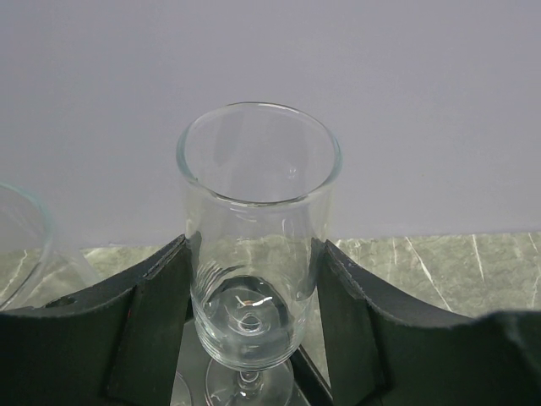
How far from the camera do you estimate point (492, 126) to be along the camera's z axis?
0.287 meters

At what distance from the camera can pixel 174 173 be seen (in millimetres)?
288

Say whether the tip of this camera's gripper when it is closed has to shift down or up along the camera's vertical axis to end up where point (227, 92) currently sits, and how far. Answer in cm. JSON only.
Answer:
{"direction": "up", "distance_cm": 9.8}

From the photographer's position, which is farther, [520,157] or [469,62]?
[520,157]

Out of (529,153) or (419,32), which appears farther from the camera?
(529,153)

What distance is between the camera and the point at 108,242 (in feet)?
1.147

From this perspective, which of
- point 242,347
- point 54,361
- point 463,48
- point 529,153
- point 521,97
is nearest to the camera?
point 54,361

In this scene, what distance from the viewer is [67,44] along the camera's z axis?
199mm

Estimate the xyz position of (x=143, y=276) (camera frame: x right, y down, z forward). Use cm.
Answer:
(-3.7, 2.1, 9.6)

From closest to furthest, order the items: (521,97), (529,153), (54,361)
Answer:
1. (54,361)
2. (521,97)
3. (529,153)

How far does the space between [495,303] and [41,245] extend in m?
0.485

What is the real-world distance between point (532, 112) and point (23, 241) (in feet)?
1.609

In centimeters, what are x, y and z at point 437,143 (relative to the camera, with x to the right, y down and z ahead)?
(15.1, -5.5, 29.5)

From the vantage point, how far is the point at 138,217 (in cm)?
32.5

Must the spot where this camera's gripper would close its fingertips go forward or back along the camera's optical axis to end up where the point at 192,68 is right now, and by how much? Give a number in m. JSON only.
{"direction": "forward", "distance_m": 0.069}

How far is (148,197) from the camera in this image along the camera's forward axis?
12.06 inches

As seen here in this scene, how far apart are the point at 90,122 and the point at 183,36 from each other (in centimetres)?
9.6

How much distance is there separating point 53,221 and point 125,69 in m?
0.183

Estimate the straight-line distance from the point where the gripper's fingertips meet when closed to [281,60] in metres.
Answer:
0.136

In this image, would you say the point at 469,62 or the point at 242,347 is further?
the point at 469,62

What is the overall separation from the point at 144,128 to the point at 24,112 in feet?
0.260

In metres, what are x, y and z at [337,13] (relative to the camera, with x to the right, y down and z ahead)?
(0.042, -0.118, 0.203)

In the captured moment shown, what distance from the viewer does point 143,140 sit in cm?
25.8

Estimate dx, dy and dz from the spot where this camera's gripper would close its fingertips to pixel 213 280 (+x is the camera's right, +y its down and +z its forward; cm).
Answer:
(-1.6, 1.1, -2.1)

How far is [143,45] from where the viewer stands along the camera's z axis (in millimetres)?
204

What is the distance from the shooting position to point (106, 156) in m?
0.266

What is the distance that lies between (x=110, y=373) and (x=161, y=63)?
0.644 ft
